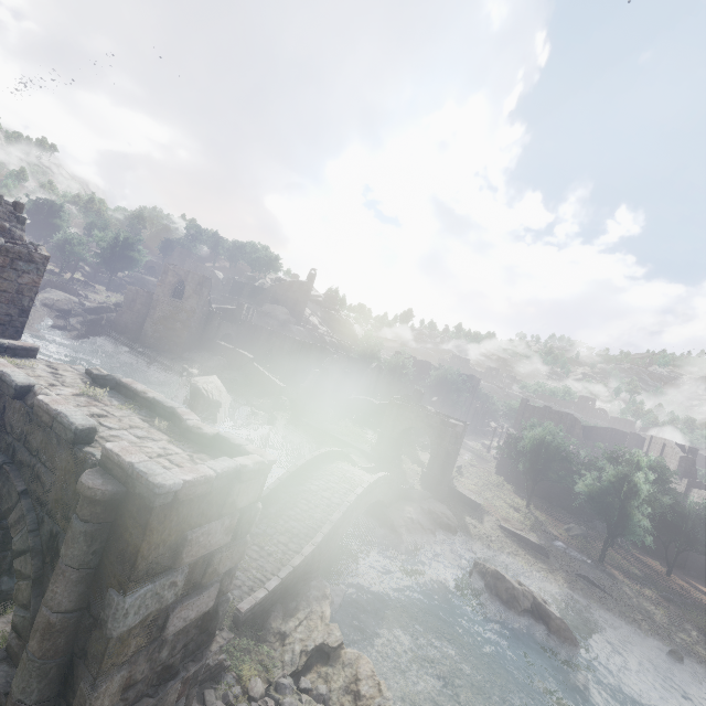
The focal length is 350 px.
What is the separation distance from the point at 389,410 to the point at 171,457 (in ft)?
101

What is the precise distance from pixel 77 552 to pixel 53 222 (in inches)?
3806

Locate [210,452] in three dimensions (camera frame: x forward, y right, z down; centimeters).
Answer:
(695, -281, 196)

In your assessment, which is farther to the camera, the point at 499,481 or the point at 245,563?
the point at 499,481

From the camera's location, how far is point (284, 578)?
13.7 metres

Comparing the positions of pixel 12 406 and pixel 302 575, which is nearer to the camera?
pixel 12 406

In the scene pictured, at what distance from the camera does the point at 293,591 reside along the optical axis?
47.0ft

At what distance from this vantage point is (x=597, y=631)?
72.2ft

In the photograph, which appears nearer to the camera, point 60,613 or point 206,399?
point 60,613

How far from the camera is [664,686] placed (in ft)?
64.1

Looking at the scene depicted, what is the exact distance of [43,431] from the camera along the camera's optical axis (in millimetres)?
5949

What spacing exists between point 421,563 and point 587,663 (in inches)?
382

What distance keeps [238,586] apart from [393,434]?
23197 millimetres

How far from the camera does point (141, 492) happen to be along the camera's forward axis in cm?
473

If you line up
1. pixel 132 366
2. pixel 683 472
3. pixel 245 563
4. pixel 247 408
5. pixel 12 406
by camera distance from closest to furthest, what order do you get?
pixel 12 406, pixel 245 563, pixel 247 408, pixel 132 366, pixel 683 472

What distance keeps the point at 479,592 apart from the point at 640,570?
792 inches

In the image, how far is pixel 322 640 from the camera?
481 inches

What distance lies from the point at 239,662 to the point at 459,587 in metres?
15.8

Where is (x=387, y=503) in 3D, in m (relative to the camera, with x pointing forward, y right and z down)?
(23.75, 2.34, 10.13)

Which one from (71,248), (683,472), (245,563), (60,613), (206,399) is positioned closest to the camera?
(60,613)

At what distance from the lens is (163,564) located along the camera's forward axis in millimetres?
5180

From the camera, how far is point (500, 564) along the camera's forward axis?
2558cm

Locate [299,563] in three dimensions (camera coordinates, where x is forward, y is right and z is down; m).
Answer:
(14.45, -2.19, 8.60)
